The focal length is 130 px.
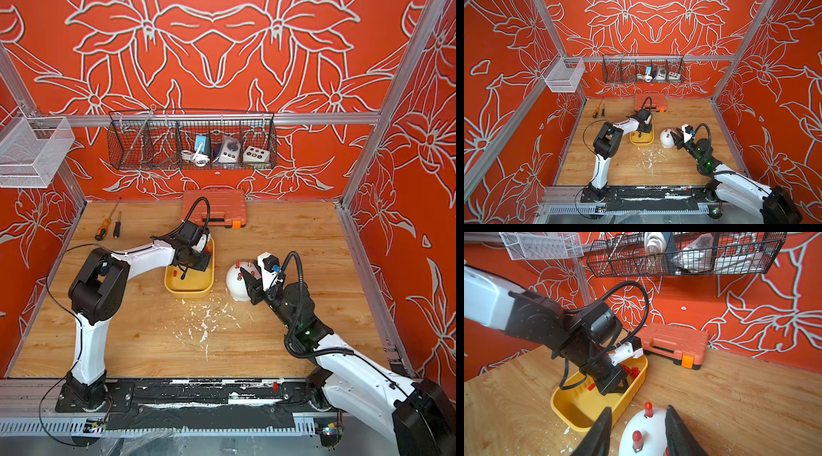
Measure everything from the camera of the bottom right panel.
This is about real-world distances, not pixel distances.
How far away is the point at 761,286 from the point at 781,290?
5.3 cm

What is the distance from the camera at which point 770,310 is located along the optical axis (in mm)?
416

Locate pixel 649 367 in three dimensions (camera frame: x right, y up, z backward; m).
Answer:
(0.037, -0.087, -0.450)

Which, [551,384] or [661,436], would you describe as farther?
[551,384]

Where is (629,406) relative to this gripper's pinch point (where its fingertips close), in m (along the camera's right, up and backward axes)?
(-0.025, -0.110, -0.237)

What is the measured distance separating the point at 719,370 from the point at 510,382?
2.355ft

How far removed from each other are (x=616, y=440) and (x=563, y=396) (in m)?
0.167

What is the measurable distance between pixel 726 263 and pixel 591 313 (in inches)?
14.15

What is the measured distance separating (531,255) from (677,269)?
537 millimetres

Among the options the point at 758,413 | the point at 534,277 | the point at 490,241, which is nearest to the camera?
the point at 758,413

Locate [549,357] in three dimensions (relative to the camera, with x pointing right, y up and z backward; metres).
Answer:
(-0.392, -0.067, -0.548)

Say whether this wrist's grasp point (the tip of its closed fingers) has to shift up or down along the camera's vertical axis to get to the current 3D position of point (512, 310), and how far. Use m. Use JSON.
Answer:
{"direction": "up", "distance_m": 0.086}

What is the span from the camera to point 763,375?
38.8 cm

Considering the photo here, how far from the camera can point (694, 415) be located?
301 mm

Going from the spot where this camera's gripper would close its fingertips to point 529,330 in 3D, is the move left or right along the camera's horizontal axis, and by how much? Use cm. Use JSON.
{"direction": "left", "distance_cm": 15.1}

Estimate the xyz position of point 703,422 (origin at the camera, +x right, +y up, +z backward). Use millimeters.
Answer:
(147, -174, -286)

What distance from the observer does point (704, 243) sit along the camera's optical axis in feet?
1.117

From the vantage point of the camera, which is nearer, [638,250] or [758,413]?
[758,413]

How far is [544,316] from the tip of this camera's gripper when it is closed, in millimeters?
177

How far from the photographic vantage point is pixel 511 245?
462 millimetres

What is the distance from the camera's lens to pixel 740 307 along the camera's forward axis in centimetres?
45.2

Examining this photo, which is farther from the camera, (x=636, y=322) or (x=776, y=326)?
(x=636, y=322)

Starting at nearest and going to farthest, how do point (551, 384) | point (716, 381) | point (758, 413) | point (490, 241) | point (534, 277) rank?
point (758, 413) < point (716, 381) < point (551, 384) < point (490, 241) < point (534, 277)

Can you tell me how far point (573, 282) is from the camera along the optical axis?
770mm

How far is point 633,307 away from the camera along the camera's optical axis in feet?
2.290

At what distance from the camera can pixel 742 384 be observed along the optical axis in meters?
0.366

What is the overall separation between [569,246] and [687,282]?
557 millimetres
